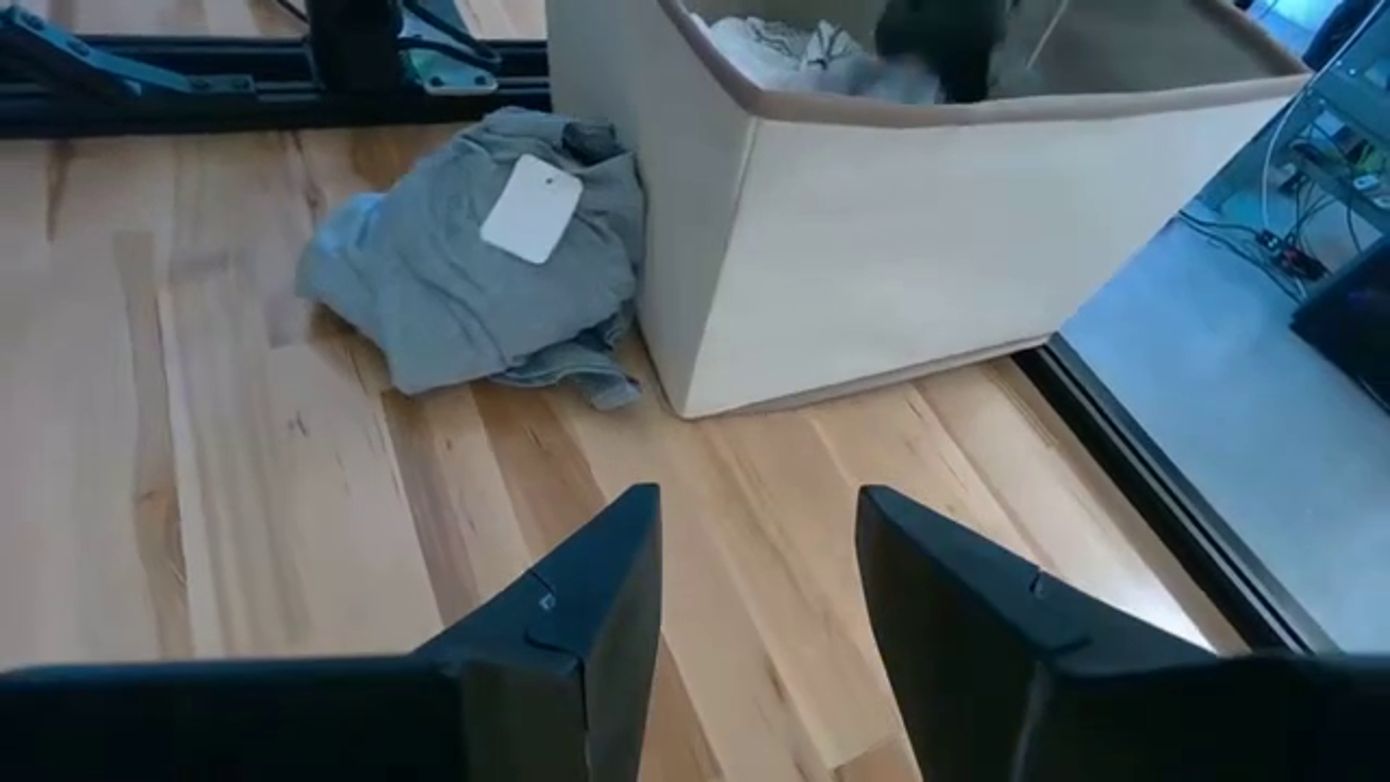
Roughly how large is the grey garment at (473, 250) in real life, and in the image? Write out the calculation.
Physical span ≈ 16.8 cm
Edges: (313, 239), (634, 263)
Apparent span = sqrt((634 - 313)^2 + (263 - 239)^2) = 322 px
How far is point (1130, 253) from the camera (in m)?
0.42
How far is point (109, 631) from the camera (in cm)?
26.3
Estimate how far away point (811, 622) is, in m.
0.34
